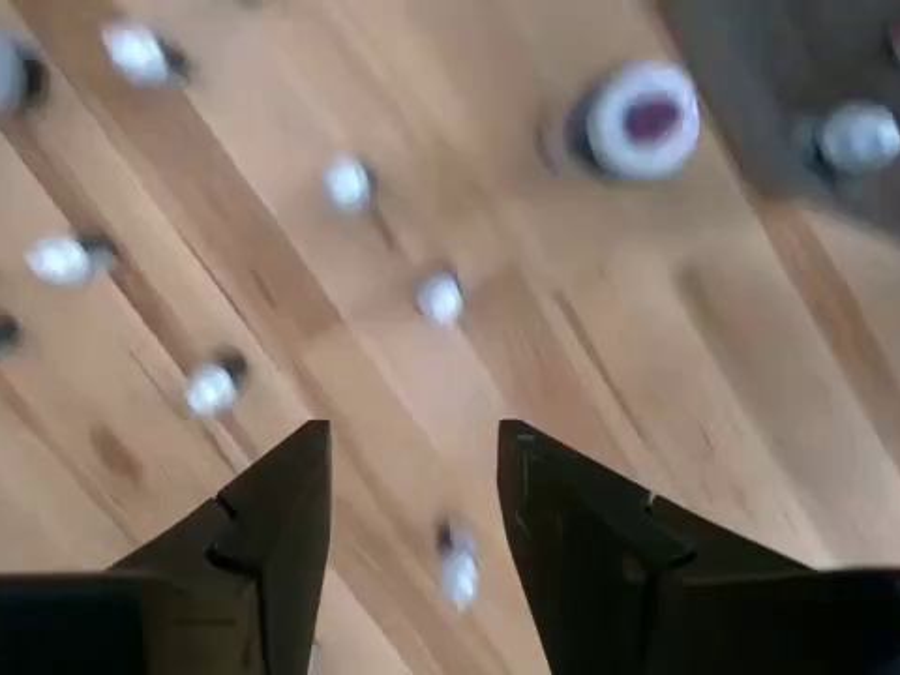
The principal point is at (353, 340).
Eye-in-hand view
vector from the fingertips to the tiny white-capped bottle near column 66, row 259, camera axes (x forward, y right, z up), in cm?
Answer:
[15.8, -14.1, 5.5]
